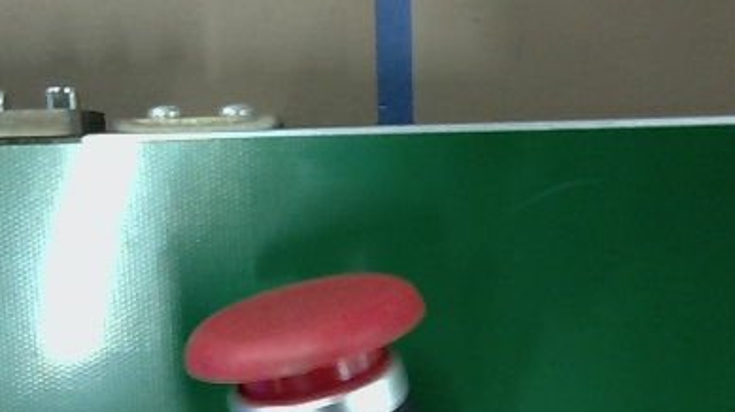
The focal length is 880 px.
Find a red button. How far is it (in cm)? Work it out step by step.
Position in the image: (322, 324)
Endpoints: (186, 363), (423, 309)
Span in pixels = sqrt((423 - 186)^2 + (363 - 309)^2) = 243 px
Real span: about 4.4 cm
Depth = focal length * real span / span in pixels = 880 * 4.4 / 243 = 15.9 cm
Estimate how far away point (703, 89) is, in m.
0.245
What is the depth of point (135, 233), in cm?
18.0
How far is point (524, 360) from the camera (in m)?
0.184
